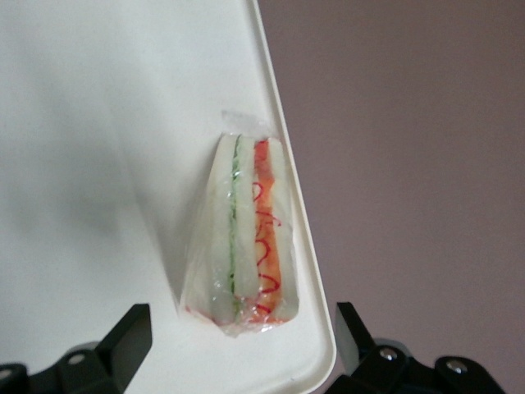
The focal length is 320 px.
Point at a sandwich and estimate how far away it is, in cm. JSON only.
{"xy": [247, 238], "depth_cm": 19.6}
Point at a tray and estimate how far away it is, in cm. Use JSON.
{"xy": [98, 163], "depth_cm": 21.4}
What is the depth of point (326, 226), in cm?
28.2
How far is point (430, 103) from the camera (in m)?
0.299
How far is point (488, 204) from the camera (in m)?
0.329
